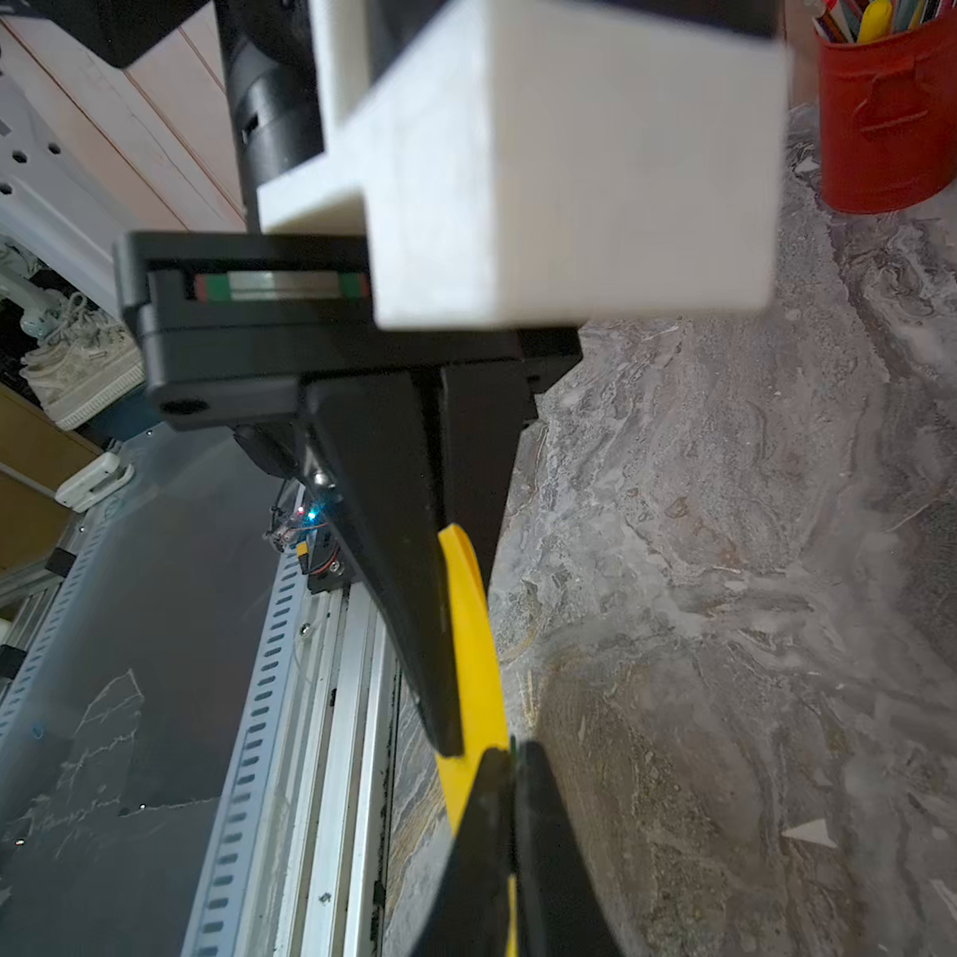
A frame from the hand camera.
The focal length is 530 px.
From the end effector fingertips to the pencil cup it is 17.7 in.
